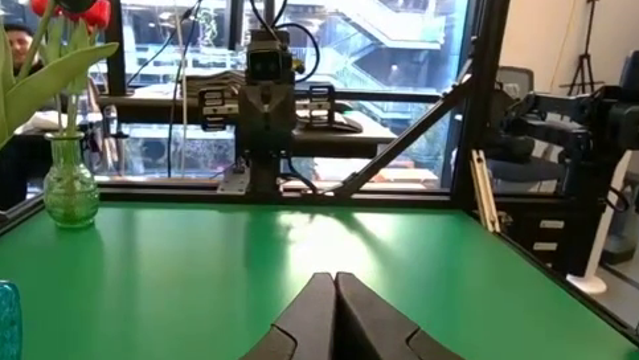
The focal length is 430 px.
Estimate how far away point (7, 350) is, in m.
0.273
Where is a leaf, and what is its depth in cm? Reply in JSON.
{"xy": [36, 89], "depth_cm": 26.1}
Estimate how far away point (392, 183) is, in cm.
85.2
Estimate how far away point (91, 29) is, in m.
0.622
